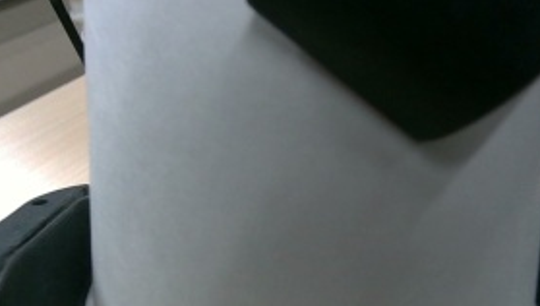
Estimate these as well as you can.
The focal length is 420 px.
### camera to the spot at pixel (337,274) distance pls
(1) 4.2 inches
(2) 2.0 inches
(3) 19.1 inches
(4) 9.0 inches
(2) 2.0 inches

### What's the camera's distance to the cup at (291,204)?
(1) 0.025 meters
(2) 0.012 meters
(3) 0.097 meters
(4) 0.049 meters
(4) 0.049 meters

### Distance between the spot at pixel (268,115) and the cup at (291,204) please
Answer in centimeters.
1.2 centimeters.

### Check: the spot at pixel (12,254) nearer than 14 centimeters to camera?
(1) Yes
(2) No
(1) Yes

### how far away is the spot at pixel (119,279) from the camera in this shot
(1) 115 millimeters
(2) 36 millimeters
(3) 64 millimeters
(3) 64 millimeters

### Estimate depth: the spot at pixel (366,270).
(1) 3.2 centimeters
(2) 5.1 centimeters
(2) 5.1 centimeters

